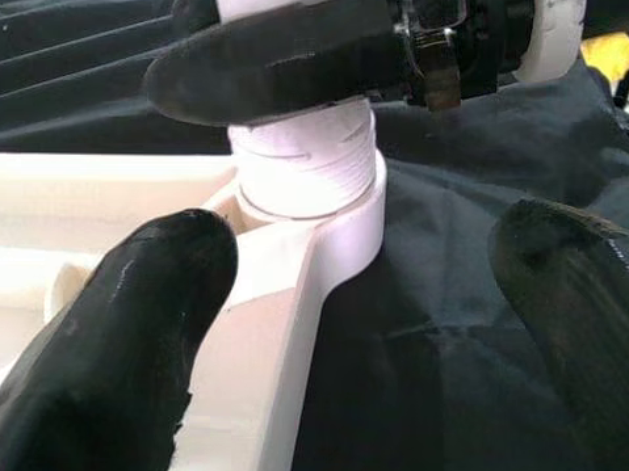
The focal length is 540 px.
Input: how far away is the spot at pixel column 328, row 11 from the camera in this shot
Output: 11.6 centimetres
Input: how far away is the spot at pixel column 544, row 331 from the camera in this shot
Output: 8.1 centimetres
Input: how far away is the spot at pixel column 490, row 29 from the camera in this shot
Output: 12.3 centimetres
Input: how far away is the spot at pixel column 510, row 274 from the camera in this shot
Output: 9.3 centimetres
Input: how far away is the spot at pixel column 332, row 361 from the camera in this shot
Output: 21.5 centimetres
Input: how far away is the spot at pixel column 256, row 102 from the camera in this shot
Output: 12.2 centimetres
